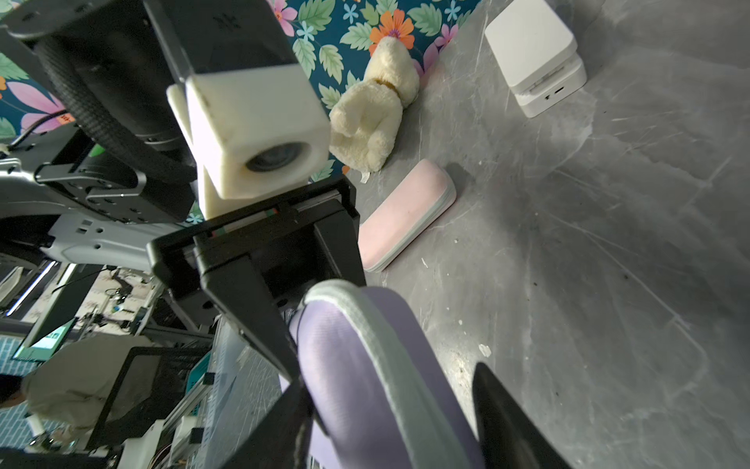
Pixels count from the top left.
### how do i move the hand so it points straight at the sleeve at (365, 365), left/right and up/down
I need it in inches. Use signs: + is right and up.
[-0.2, 1.0]

